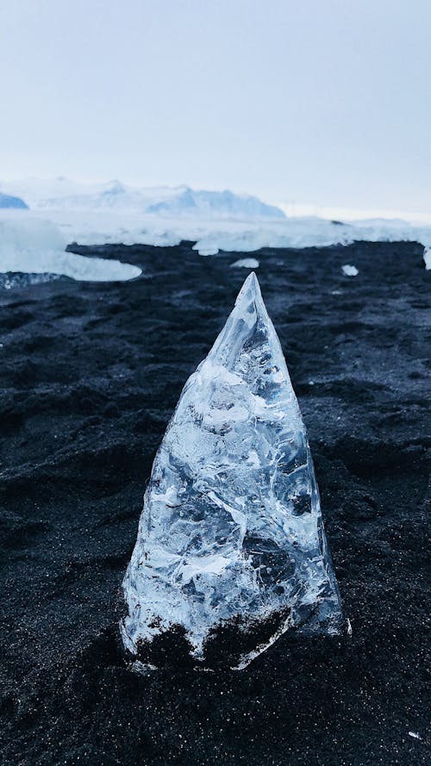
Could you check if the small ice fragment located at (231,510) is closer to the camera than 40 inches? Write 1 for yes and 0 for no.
1
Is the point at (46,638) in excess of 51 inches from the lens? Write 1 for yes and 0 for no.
0
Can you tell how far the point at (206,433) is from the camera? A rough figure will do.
27 inches
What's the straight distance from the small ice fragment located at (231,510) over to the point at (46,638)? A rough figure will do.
11 inches
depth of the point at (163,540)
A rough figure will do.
27 inches
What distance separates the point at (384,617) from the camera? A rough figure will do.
30 inches
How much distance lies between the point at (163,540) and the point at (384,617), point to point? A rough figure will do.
11 inches
